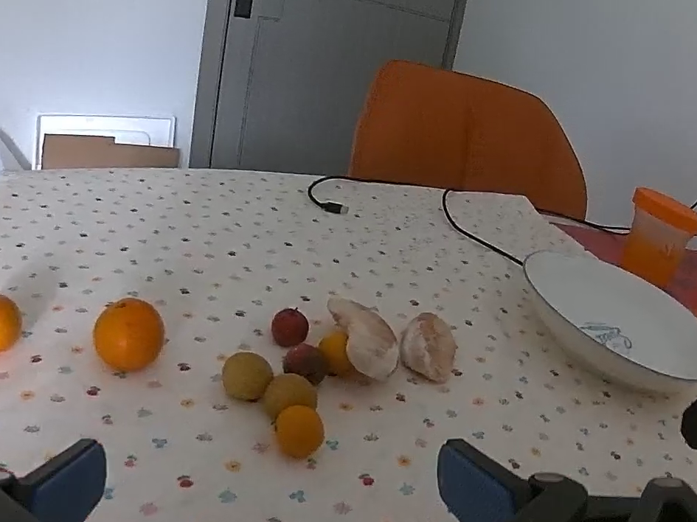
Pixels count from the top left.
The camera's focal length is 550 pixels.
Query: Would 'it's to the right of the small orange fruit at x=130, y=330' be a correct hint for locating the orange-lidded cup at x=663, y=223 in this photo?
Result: yes
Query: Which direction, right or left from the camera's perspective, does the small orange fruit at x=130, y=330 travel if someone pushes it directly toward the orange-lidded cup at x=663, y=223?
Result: right
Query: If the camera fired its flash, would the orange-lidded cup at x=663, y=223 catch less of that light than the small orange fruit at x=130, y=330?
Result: yes
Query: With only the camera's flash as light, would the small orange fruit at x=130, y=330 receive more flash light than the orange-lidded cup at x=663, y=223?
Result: yes
